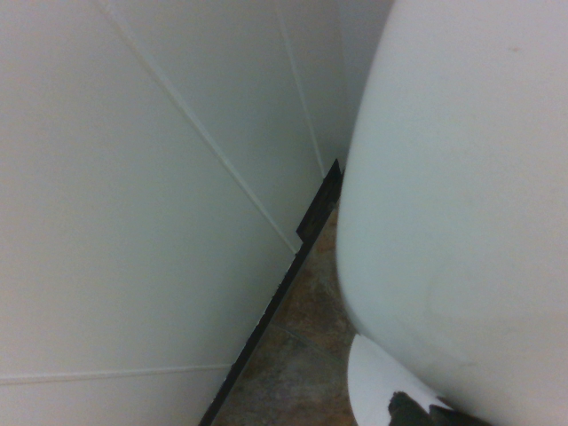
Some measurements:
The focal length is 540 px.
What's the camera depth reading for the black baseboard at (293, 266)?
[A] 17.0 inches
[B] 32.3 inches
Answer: B
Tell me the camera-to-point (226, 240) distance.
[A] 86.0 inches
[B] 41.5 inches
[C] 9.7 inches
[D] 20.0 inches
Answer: D
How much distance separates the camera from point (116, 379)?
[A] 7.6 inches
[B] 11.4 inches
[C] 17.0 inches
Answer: C
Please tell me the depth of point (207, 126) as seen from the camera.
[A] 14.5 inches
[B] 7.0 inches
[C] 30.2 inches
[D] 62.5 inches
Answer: A
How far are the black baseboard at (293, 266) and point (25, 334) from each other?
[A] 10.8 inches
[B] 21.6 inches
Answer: B
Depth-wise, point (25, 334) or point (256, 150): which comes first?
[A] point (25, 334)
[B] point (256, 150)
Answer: A
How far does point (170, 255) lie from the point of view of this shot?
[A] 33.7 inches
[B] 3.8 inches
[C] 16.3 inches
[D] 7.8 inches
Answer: C
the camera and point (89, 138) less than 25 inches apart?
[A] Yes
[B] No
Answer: A
